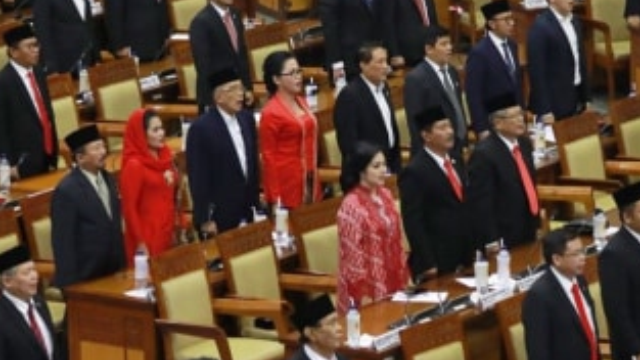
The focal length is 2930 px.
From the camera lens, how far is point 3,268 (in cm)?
1376

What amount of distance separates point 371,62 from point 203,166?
1.44 metres

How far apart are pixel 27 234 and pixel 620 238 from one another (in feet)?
11.6

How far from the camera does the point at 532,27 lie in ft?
61.3

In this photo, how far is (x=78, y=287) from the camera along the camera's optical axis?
15.3 m

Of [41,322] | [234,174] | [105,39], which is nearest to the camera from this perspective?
[41,322]

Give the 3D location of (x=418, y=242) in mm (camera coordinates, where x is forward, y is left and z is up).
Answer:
(15647, -525, -333)

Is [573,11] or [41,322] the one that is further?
[573,11]

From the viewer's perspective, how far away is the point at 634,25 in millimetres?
19939

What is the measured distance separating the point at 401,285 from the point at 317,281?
0.47 metres

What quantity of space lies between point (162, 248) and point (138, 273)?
73cm

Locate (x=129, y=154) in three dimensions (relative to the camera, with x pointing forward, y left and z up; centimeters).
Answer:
(1582, 103, 14)

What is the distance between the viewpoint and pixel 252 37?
19.6m

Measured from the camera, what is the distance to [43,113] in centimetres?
1728

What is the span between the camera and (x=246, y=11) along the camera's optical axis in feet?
71.9

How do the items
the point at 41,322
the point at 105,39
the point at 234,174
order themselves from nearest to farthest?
the point at 41,322
the point at 234,174
the point at 105,39

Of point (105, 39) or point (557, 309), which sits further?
point (105, 39)

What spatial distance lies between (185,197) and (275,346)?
2292 millimetres

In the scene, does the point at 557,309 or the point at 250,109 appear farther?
the point at 250,109

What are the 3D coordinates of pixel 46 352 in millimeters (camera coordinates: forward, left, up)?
(13714, 1283, -809)

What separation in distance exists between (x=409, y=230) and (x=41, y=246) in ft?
6.88

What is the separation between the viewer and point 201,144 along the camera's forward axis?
16.4 m

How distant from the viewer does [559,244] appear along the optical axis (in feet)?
46.0
